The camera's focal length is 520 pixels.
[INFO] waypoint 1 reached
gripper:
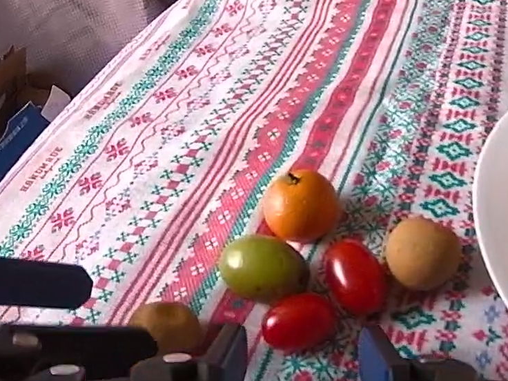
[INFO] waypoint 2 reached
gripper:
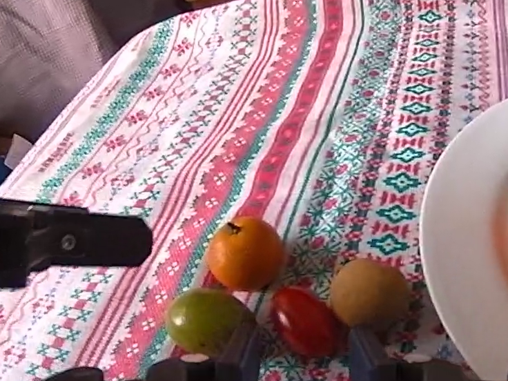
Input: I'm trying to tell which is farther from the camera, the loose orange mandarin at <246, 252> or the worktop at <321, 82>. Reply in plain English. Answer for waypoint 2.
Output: Depth comparison of the loose orange mandarin at <246, 252> and the worktop at <321, 82>: the farther is the worktop.
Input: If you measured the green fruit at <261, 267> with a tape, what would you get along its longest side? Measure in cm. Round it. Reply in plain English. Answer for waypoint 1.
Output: The physical length of the green fruit at <261, 267> comes to roughly 4 cm.
